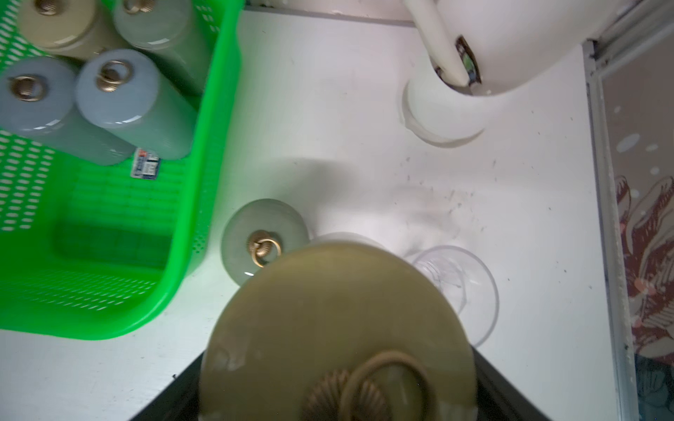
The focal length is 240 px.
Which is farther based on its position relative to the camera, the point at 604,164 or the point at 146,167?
the point at 604,164

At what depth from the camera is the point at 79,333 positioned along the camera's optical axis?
0.184m

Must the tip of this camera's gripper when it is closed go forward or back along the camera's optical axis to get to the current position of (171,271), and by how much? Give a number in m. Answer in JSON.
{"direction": "forward", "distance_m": 0.098}

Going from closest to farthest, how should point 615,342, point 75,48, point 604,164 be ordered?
point 75,48
point 615,342
point 604,164

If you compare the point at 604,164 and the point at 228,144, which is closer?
the point at 228,144

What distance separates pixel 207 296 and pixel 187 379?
0.835ft

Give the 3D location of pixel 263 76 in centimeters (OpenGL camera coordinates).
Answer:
(-10.7, 17.5, -33.6)

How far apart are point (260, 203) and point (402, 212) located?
0.179 m

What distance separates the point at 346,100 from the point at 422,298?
31.4 centimetres

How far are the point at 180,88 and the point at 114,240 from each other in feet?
0.644

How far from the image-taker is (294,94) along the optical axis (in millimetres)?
332

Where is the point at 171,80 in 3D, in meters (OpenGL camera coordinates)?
(-0.206, 0.148, -0.291)

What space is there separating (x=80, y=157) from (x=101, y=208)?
59 mm

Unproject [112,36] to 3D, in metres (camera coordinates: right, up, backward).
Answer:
(-0.254, 0.180, -0.265)

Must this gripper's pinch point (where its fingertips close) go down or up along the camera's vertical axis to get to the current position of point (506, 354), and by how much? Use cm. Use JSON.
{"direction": "down", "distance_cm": 11.1}

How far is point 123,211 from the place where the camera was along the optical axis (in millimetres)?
297

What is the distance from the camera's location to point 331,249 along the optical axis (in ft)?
0.222

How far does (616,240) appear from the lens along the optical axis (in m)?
0.332

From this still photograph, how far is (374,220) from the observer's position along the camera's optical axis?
0.996 feet

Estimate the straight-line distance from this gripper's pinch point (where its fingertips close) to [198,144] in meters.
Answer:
0.200

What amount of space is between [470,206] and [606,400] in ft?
0.835

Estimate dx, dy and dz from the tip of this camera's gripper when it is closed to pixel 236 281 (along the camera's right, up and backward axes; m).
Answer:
(-0.089, -0.008, -0.110)

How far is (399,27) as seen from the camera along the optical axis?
0.356m

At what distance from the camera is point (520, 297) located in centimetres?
29.1

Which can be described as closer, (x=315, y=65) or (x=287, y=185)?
(x=287, y=185)

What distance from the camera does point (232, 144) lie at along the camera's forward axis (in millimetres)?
316

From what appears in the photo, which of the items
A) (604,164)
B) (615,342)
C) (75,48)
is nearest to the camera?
(75,48)
